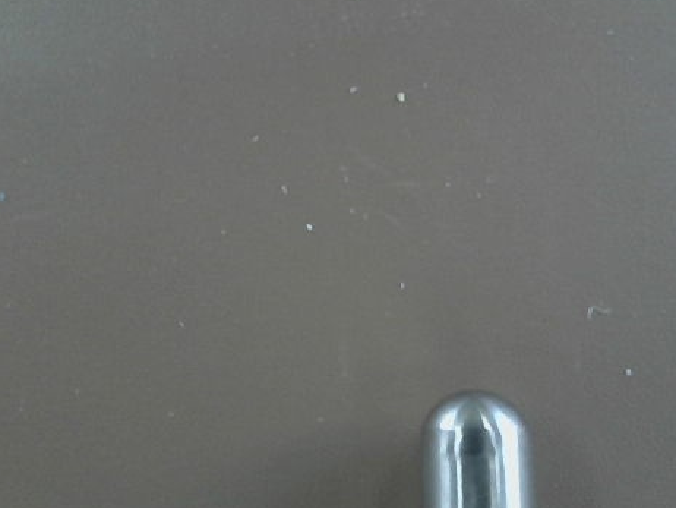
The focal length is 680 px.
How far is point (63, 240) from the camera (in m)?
0.171
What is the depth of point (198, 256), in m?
0.171
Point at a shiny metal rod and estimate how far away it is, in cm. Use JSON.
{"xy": [479, 497], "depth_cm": 15.8}
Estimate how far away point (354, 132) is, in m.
0.178
